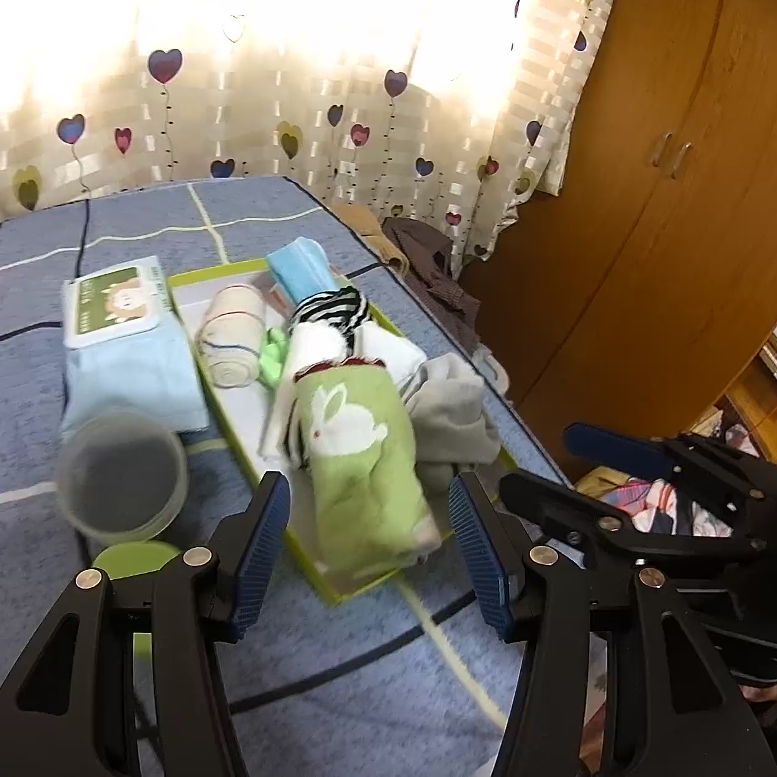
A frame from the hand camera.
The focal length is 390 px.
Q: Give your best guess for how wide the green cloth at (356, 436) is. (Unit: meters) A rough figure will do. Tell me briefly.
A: 0.05 m
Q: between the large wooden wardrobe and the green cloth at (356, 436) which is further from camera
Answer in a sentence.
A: The large wooden wardrobe is further.
